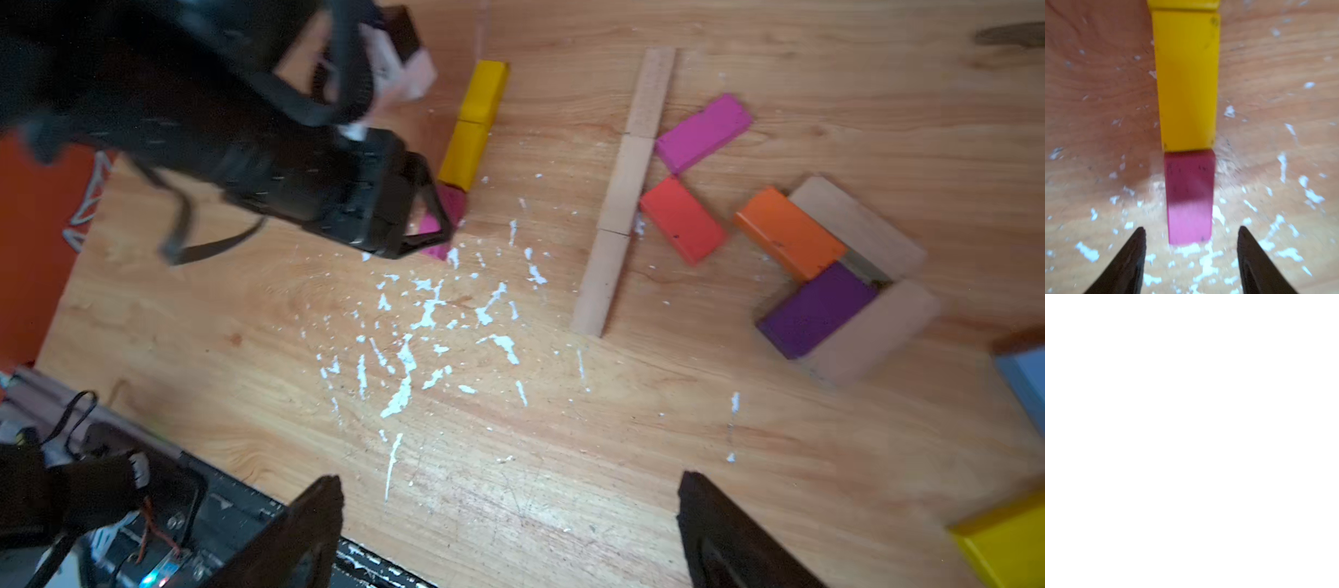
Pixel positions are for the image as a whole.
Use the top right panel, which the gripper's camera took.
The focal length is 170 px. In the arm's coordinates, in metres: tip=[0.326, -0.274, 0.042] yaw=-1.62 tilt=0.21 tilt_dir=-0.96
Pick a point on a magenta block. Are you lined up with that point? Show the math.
Magenta block: pixel (1188, 195)
Where the gripper would land: (1189, 222)
Error right in the picture ≈ 0.000 m
Error up in the picture ≈ 0.019 m
Picture right, in the arm's axes = (cos(yaw), sin(yaw)) = (cos(-1.62), sin(-1.62)) = (-0.049, -0.999)
Picture up, in the arm's axes = (-sin(yaw), cos(yaw)) = (0.999, -0.049)
Move = error right × picture right + error up × picture up = 0.000 × (-0.049, -0.999) + 0.019 × (0.999, -0.049) = (0.019, -0.001) m
New position = tip + move = (0.326, -0.274) + (0.019, -0.001) = (0.345, -0.275) m
Length of the move = √(0.019² + (-0.001)²) = 0.019 m
Lined up (within 0.02 m)? 0.019 < 0.02, so yes
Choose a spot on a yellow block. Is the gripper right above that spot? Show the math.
Yellow block: pixel (1187, 81)
Where the gripper would land: (1189, 222)
Error right in the picture ≈ 0.000 m
Error up in the picture ≈ 0.079 m
Picture right, in the arm's axes = (cos(yaw), sin(yaw)) = (cos(-1.62), sin(-1.62)) = (-0.049, -0.999)
Picture up, in the arm's axes = (-sin(yaw), cos(yaw)) = (0.999, -0.049)
Move = error right × picture right + error up × picture up = 0.000 × (-0.049, -0.999) + 0.079 × (0.999, -0.049) = (0.079, -0.004) m
New position = tip + move = (0.326, -0.274) + (0.079, -0.004) = (0.405, -0.278) m
Length of the move = √(0.079² + (-0.004)²) = 0.079 m
Lined up (within 0.02 m)? 0.079 ≥ 0.02, so no
